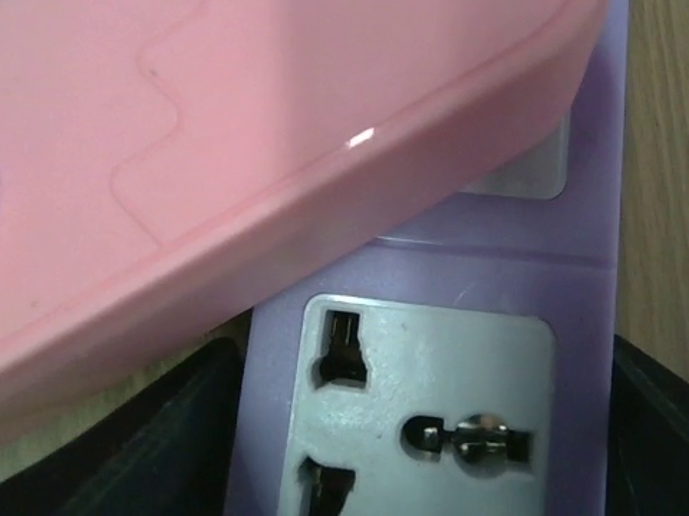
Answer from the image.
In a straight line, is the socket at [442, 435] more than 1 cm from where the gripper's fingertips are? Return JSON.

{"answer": true}

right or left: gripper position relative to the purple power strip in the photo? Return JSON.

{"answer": "left"}

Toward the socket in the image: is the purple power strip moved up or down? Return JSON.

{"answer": "down"}

